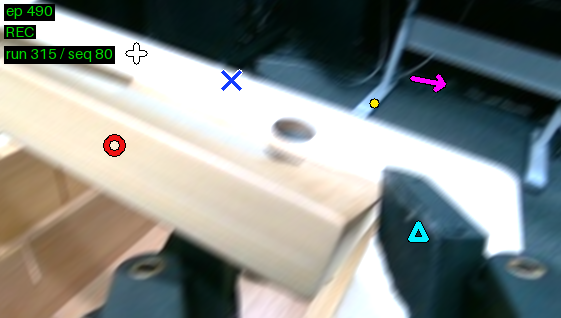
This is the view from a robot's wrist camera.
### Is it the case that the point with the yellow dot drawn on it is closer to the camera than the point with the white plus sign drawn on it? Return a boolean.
False

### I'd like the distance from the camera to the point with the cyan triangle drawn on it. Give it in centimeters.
7 cm

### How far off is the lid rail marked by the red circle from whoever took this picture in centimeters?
7 cm

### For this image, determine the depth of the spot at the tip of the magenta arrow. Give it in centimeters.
223 cm

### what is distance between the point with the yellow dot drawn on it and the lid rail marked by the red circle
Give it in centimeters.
186 cm

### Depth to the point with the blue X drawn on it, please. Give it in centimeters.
54 cm

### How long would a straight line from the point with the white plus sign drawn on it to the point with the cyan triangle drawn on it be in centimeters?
56 cm

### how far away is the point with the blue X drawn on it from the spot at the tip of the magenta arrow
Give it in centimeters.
197 cm

